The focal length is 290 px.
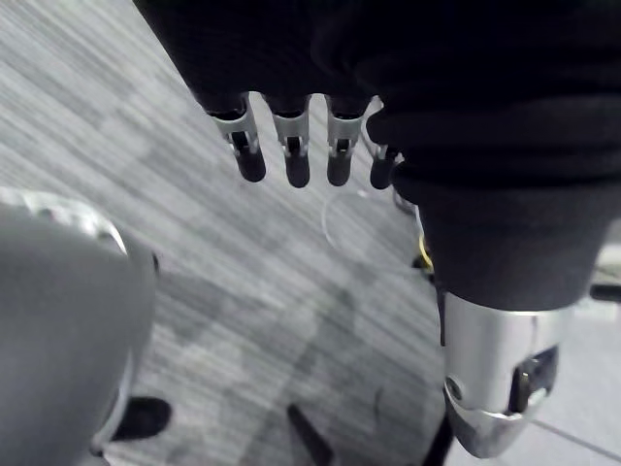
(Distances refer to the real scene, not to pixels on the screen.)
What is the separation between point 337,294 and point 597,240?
2.172ft

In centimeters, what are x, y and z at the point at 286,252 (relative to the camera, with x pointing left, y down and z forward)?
(7.7, 2.5, 66.2)

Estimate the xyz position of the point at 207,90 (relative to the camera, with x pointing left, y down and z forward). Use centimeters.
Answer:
(3.1, -4.1, 7.9)

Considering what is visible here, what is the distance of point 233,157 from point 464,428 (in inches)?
24.19

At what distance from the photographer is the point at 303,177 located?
190mm

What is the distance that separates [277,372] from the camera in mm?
632

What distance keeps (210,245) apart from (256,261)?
10.1 centimetres

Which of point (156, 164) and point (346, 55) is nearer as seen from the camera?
point (346, 55)

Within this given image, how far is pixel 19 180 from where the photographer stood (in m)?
0.466

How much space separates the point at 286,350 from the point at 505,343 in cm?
61.5

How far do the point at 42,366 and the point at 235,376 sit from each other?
1.599 ft

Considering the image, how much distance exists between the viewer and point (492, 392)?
0.319 ft

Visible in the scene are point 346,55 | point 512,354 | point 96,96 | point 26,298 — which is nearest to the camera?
point 346,55

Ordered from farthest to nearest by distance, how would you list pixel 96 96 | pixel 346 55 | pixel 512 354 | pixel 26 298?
pixel 96 96, pixel 26 298, pixel 512 354, pixel 346 55

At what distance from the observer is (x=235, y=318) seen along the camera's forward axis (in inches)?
23.76

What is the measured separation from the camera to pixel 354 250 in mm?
735

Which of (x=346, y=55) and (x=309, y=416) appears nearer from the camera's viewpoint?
(x=346, y=55)

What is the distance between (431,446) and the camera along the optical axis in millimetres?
776

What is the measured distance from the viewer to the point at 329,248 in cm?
70.7

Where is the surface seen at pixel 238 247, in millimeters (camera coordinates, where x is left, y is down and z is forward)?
(174, 11, 616)

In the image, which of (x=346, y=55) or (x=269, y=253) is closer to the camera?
(x=346, y=55)

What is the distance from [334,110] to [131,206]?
0.544 m

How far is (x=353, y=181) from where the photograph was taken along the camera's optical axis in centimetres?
74.8
